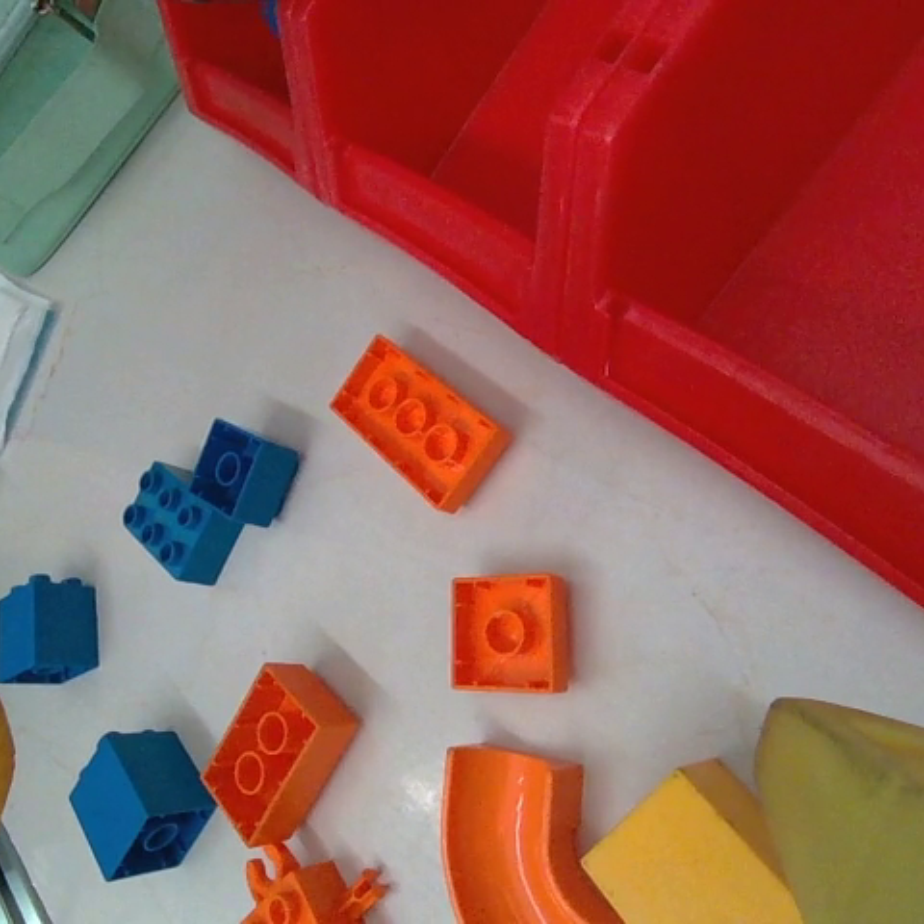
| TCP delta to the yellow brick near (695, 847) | Right: 2.5 in, down: 2.6 in, forward: 1.3 in |
